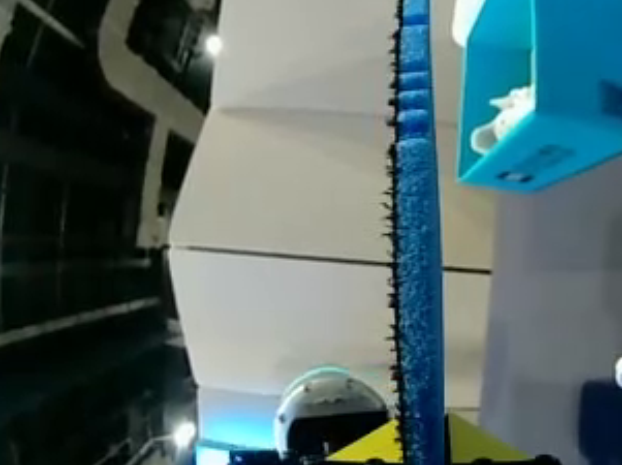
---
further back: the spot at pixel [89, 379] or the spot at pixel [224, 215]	The spot at pixel [89, 379].
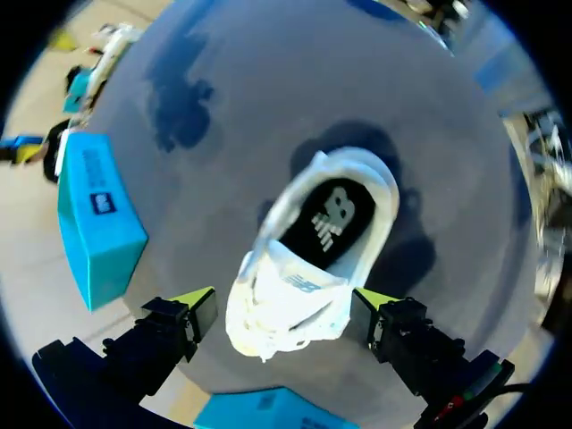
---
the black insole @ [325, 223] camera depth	0.18 m.
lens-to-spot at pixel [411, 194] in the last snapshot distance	0.19 m.
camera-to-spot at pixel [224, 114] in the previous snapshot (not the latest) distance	2.10 m.
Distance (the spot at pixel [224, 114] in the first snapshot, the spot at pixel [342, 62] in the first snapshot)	0.62 m.
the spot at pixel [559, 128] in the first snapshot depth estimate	0.40 m.
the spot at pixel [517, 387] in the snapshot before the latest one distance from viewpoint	0.69 m.
